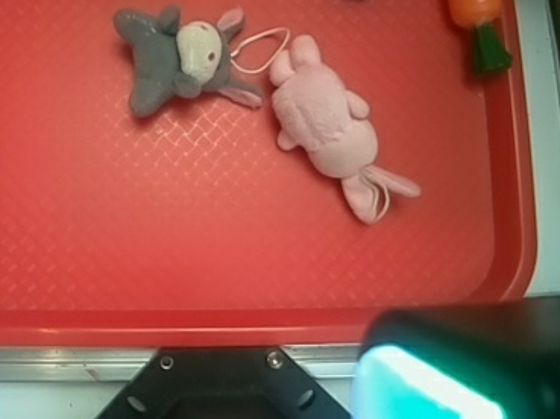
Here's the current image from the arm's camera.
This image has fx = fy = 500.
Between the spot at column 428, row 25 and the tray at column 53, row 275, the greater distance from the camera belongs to the spot at column 428, row 25.
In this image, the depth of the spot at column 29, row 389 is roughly 27.1 cm.
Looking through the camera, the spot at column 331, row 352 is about 30.1 cm away.
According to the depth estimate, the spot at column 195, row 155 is 29.8 cm from the camera.
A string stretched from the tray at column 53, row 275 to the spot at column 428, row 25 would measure 28.1 cm.
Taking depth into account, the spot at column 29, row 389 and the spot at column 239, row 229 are 15.6 cm apart.
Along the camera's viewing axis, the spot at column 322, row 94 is 28.6 cm out.
